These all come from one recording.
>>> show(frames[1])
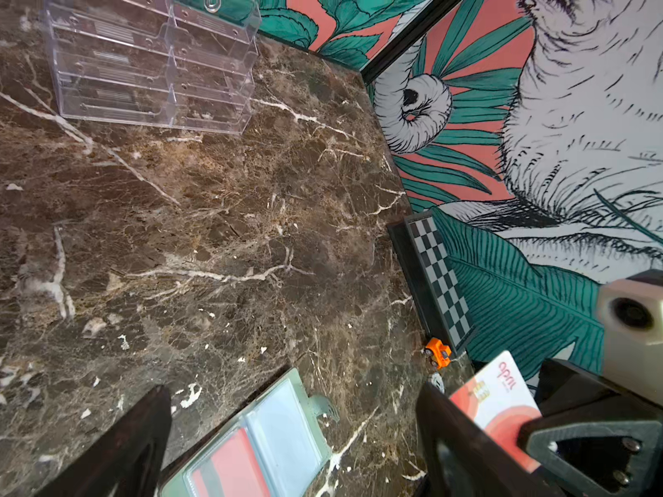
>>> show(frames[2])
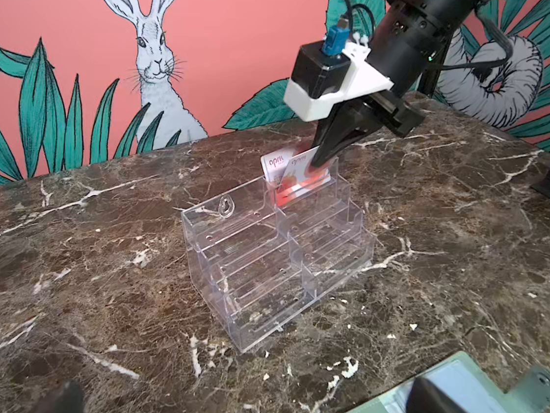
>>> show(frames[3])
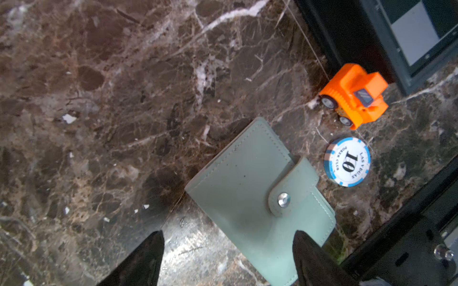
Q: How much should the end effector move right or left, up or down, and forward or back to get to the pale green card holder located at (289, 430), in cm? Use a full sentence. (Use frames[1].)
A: For the tool tip to get to the pale green card holder located at (289, 430), move it 0.1 cm right, 21.4 cm down and 11.9 cm forward.
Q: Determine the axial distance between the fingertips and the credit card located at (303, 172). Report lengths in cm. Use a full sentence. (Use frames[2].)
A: The credit card located at (303, 172) lies ahead of the gripper tips, along the gripper axis, by 29.0 cm.
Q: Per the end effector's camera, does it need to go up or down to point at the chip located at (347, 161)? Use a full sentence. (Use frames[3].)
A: From the wrist cam's viewpoint, getting the tool on the chip located at (347, 161) means going up.
